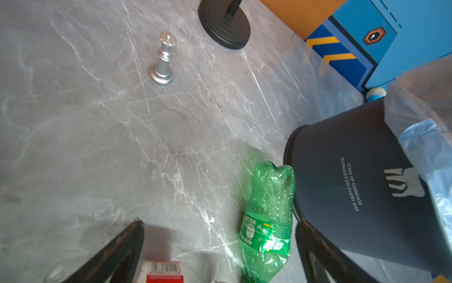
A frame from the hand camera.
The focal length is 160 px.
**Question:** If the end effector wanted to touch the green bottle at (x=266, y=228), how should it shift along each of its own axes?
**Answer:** Right: 5.5 cm, down: 8.2 cm, forward: 5.9 cm

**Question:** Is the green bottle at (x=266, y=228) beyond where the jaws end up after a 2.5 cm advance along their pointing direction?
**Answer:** Yes

